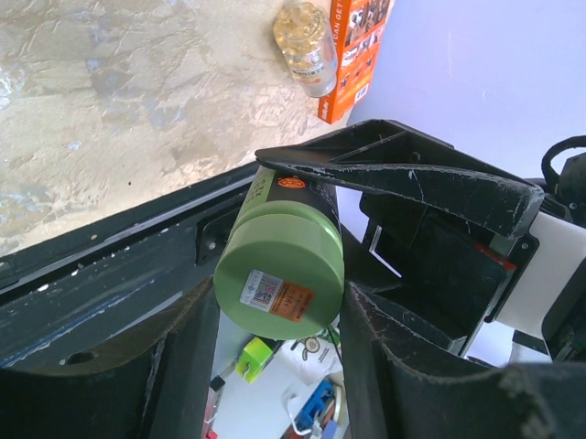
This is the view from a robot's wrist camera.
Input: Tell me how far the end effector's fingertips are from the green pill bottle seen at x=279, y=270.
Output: 2.3 cm
